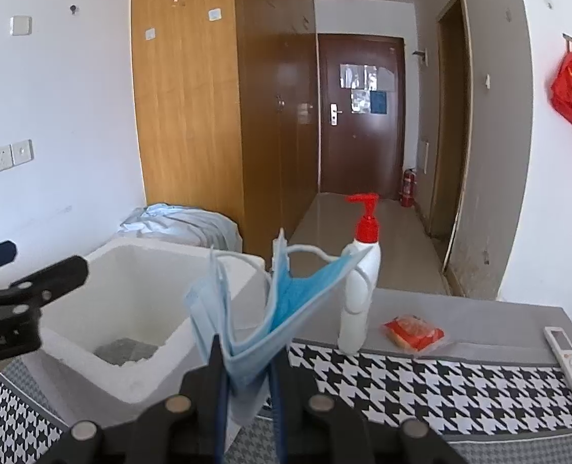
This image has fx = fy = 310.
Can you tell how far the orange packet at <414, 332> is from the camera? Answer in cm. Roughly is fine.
38 cm.

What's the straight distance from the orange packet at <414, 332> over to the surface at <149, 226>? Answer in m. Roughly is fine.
Estimated: 1.32 m.

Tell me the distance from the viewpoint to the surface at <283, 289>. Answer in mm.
Looks like 128 mm.

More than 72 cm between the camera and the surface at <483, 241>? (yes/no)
yes

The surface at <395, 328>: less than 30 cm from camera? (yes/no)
no

